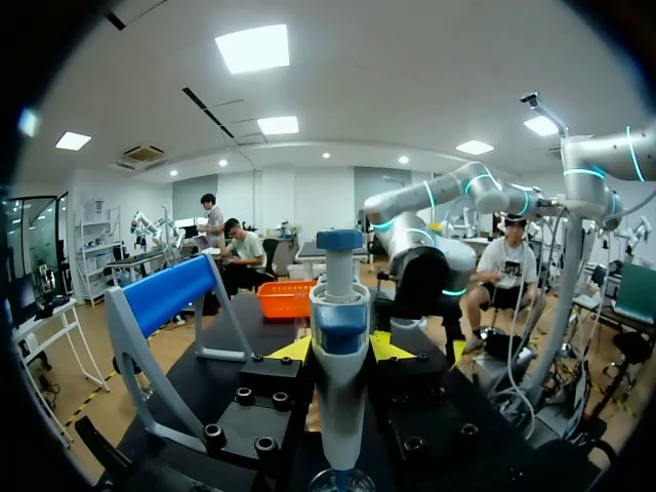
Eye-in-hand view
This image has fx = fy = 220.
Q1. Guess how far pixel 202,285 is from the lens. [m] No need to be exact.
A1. 0.4

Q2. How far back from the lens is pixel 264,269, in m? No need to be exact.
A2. 2.6

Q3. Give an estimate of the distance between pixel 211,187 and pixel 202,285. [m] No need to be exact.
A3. 6.0

